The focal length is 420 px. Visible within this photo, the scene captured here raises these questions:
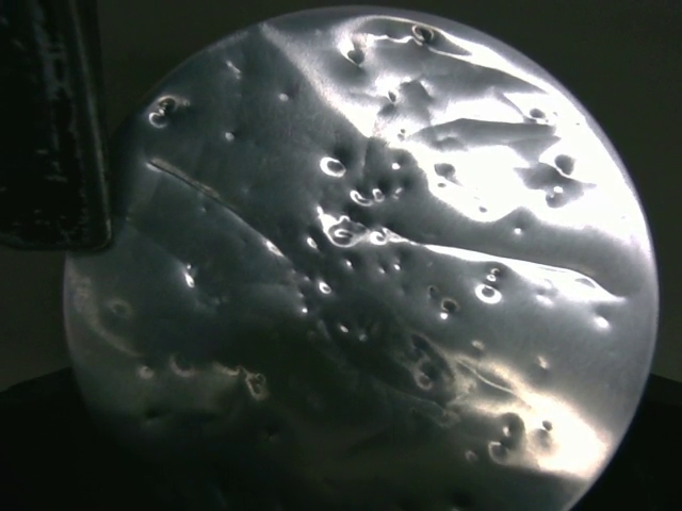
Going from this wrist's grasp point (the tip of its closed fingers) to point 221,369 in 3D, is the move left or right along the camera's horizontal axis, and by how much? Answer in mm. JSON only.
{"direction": "left", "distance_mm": 19}

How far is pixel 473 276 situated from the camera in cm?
6.1

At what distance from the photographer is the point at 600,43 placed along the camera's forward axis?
0.18 m

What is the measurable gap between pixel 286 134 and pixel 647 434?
7.0 centimetres

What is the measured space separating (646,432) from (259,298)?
6.1cm

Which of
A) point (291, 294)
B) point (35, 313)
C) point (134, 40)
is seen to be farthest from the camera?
point (134, 40)

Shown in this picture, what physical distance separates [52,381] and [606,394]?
0.09m

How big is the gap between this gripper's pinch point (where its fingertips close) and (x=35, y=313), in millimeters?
117

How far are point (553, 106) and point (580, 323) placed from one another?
3.4 centimetres

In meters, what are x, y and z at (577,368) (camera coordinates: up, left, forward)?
(-0.017, -0.034, 0.061)

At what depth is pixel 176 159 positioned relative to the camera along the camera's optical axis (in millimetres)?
63

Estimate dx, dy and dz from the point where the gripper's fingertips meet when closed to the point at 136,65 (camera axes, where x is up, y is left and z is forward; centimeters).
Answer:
(10.0, 9.0, 2.5)

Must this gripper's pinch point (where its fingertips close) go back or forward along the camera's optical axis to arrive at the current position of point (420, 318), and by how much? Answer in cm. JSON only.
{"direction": "back", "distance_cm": 9.0}

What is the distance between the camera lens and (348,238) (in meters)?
0.06

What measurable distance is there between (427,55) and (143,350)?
63 millimetres

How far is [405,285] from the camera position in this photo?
60 mm

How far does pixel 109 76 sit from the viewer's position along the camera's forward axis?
6.83 inches

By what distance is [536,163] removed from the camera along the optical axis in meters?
0.06

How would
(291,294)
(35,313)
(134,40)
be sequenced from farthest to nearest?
(134,40), (35,313), (291,294)

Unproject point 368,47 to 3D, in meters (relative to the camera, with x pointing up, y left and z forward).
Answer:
(0.033, -0.003, 0.066)

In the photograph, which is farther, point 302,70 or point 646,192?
point 646,192

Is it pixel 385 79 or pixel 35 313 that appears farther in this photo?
pixel 35 313

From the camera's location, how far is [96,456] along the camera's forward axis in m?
0.07

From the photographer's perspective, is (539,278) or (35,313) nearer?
(539,278)

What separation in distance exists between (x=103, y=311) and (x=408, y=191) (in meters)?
0.05

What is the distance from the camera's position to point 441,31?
6.7 cm

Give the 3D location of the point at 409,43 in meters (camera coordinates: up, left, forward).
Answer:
(0.034, -0.010, 0.066)
